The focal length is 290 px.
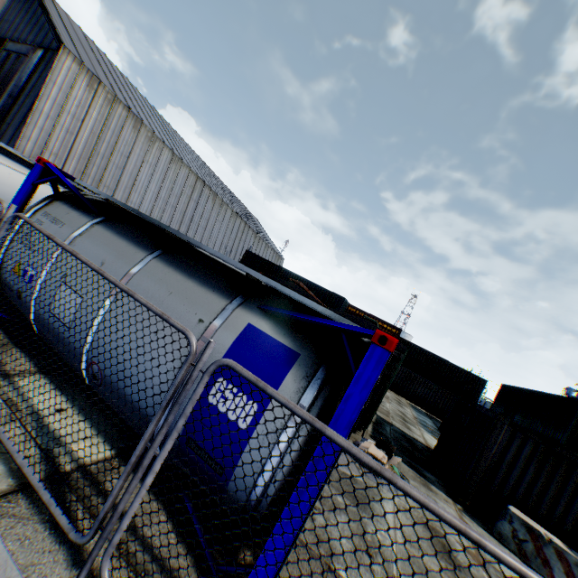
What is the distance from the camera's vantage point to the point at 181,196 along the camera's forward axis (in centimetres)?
3369

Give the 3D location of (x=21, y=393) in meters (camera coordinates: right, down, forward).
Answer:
(-3.67, 1.43, 3.96)

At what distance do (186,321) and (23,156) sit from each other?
12232mm

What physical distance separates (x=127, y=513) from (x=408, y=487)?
7.31 feet

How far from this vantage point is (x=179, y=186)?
108 ft

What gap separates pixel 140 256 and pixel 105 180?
2681 centimetres

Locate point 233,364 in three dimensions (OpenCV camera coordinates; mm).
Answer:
(-458, 622, 2383)

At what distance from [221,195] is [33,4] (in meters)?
23.7

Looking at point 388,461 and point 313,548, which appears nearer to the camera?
point 313,548

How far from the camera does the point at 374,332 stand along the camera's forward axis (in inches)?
113

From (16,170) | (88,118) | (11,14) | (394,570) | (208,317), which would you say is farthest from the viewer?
(11,14)

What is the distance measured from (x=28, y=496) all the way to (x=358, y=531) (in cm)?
479

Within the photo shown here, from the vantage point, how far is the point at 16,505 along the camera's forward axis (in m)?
2.66

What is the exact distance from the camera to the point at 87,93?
891 inches

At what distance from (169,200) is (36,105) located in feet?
43.2

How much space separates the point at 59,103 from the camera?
21141 mm

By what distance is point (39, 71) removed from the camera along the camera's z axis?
850 inches

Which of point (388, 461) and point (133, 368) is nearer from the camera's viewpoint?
point (133, 368)

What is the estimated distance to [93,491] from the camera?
3.16 meters

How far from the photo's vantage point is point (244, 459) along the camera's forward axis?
2965mm

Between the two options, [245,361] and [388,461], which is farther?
[388,461]

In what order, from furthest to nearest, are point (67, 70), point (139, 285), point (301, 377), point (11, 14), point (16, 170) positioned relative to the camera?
point (11, 14) → point (67, 70) → point (16, 170) → point (139, 285) → point (301, 377)

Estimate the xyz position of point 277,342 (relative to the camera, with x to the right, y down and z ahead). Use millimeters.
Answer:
(-130, 617, 3320)
